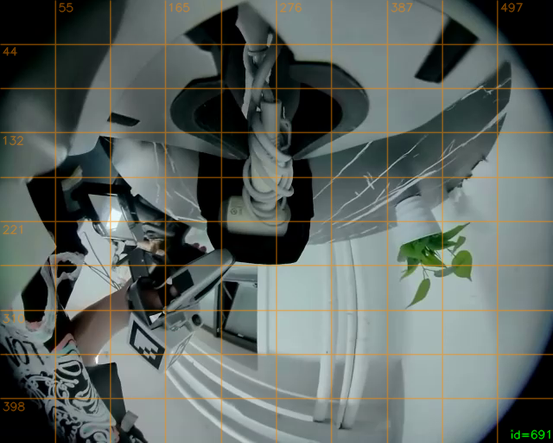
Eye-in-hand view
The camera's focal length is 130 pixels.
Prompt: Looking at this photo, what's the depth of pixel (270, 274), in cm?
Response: 109.5 cm

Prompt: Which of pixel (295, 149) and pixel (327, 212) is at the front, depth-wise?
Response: pixel (295, 149)

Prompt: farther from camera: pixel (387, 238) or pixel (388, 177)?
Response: pixel (387, 238)

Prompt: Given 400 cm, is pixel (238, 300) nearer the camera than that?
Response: yes

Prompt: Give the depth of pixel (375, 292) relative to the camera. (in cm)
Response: 55.6 cm

